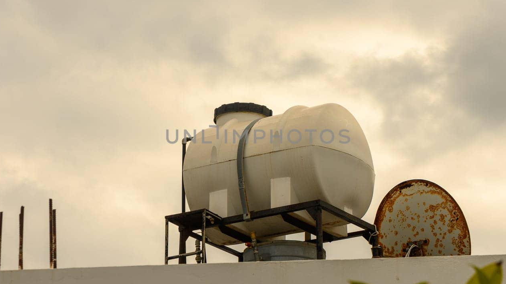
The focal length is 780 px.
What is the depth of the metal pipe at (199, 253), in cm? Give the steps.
Edges: (197, 239), (199, 263)
Physical size ≈ 37.0 cm
Apparent size = √((199 - 197)² + (263 - 239)²) = 24 px
Depth = focal length · physical size / apparent size = 780 · 37.0 / 24 = 1202.5 cm
